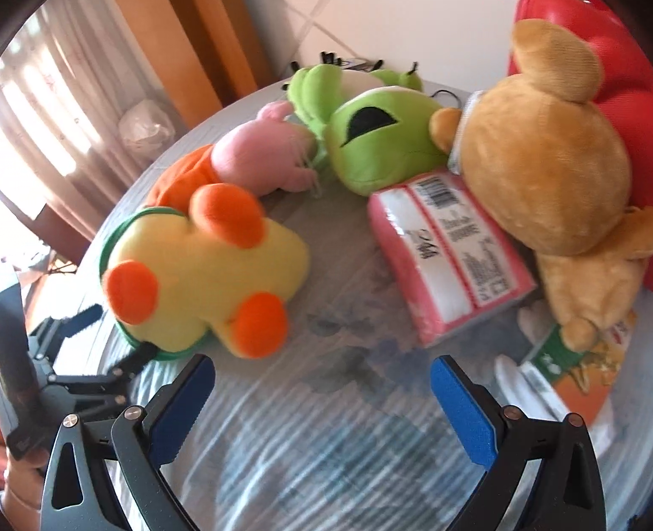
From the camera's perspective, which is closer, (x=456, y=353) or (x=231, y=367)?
(x=456, y=353)

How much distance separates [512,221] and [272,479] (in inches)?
8.73

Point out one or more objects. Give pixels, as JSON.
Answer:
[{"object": "printed packet", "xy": [574, 372]}]

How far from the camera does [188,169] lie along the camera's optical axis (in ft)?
0.627

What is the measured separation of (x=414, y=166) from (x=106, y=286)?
0.221 m

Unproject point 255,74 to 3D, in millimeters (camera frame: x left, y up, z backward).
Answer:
(159, 442, -466)

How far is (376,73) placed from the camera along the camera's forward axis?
22.8 cm

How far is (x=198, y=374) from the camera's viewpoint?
9.0 cm

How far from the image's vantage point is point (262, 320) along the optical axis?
0.156 m

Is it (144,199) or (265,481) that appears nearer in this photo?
(265,481)

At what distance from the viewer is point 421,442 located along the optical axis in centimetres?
13.4

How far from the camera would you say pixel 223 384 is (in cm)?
17.7

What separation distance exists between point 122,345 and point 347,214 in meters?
0.278

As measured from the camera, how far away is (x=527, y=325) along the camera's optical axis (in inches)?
5.93

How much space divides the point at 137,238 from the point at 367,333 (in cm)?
17.2

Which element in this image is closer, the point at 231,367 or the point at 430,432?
the point at 430,432

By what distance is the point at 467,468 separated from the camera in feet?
0.378

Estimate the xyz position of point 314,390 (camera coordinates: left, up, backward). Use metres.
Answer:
(0.008, -0.085, -0.165)
